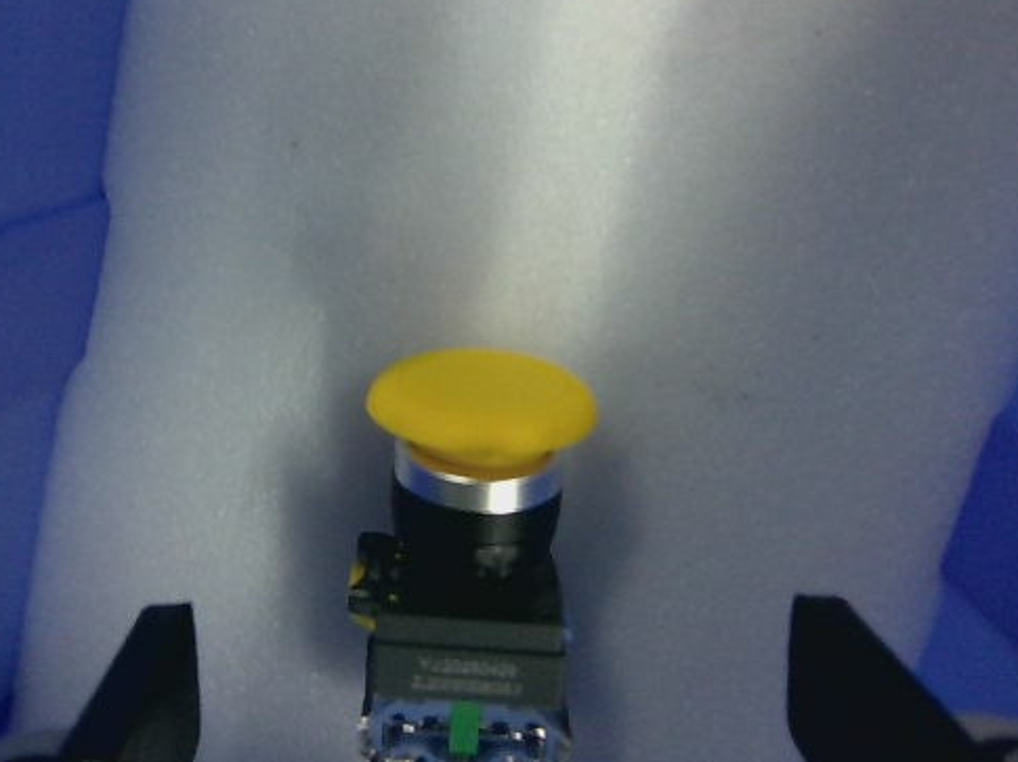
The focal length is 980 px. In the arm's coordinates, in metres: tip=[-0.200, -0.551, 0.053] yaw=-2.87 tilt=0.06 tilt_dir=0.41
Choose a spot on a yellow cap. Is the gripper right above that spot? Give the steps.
Yellow cap: pixel (483, 410)
Spot straight below the gripper: (487, 619)
Error right in the picture: about 0.000 m
Error up in the picture: about 0.033 m
Picture right, in the arm's axes = (cos(yaw), sin(yaw)) = (cos(-2.87), sin(-2.87)) = (-0.963, -0.268)
Picture up, in the arm's axes = (-sin(yaw), cos(yaw)) = (0.268, -0.963)
Move = error right * picture right + error up * picture up = 0.000 * (-0.963, -0.268) + 0.033 * (0.268, -0.963) = (0.009, -0.032) m
Goal = tip + move = (-0.200, -0.551) + (0.009, -0.032) = (-0.191, -0.583) m
Distance to move = sqrt(0.009^2 + (-0.032)^2) = 0.033 m
Lined up (within 0.02 m)? 0.033 >= 0.02, so no
